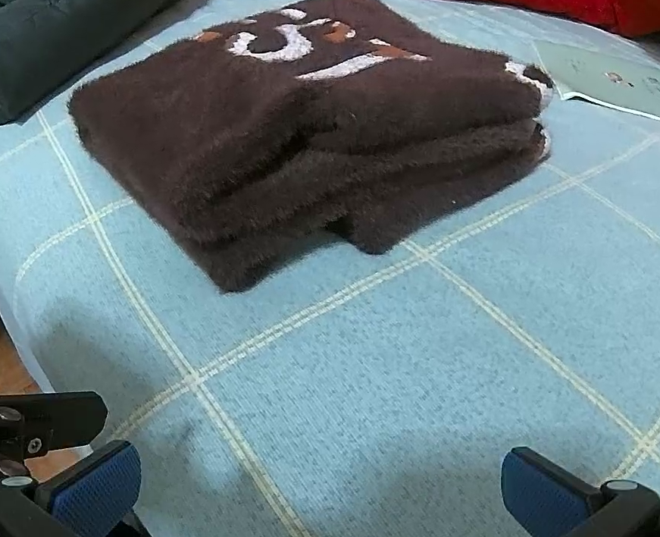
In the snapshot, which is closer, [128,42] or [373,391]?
[373,391]

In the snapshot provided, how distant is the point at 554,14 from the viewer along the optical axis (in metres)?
0.710

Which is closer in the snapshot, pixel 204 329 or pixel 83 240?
pixel 204 329

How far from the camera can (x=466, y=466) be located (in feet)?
0.712

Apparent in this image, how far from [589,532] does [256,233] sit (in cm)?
23.2

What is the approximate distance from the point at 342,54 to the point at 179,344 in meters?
0.231

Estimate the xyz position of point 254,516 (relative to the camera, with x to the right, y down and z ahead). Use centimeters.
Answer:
(-3.0, 9.7, 20.8)

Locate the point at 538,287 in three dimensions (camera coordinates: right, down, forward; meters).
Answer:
(0.114, 0.009, 0.296)

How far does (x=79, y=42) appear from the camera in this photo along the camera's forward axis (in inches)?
19.21

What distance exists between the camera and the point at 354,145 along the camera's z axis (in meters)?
0.280

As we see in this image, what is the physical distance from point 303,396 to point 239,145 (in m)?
0.122

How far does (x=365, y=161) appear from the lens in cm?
28.8

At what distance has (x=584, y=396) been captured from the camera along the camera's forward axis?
242mm

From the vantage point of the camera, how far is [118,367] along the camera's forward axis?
26.4cm

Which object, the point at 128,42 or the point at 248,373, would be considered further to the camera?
the point at 128,42

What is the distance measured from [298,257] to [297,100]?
0.086 m

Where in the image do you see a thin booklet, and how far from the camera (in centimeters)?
(631,92), 52.1 centimeters

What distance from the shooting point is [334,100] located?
0.279 meters
